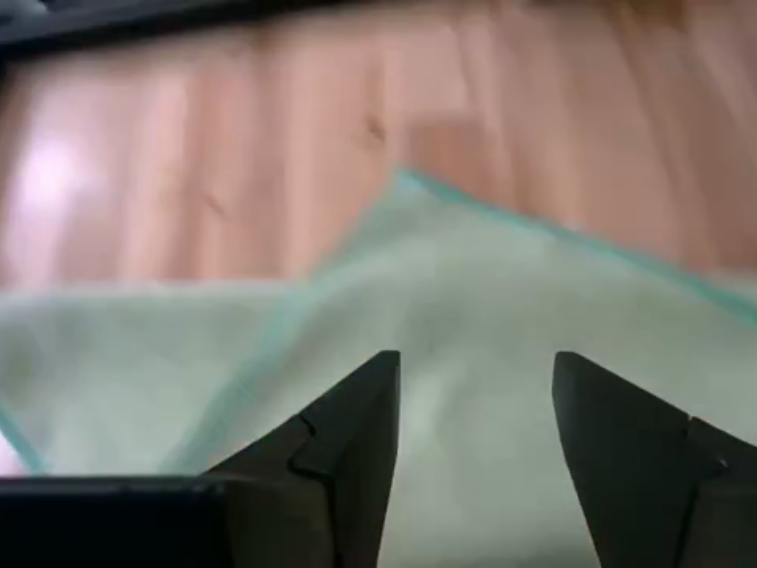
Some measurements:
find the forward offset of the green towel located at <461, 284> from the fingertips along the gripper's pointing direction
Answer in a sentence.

The remaining forward travel before the fingers are even with the green towel located at <461, 284> is 9.7 cm.

